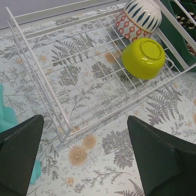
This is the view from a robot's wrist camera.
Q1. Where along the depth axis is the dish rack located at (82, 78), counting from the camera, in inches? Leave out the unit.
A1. 16.6

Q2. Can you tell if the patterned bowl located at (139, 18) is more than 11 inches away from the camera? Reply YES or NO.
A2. YES

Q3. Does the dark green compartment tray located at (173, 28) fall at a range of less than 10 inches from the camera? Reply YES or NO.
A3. NO

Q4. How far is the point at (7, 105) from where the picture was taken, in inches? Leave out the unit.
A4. 13.5

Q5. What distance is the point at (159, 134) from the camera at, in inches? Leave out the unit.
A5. 4.0

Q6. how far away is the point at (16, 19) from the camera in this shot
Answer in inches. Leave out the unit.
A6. 12.1

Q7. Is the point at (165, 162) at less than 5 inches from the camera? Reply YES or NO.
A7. YES

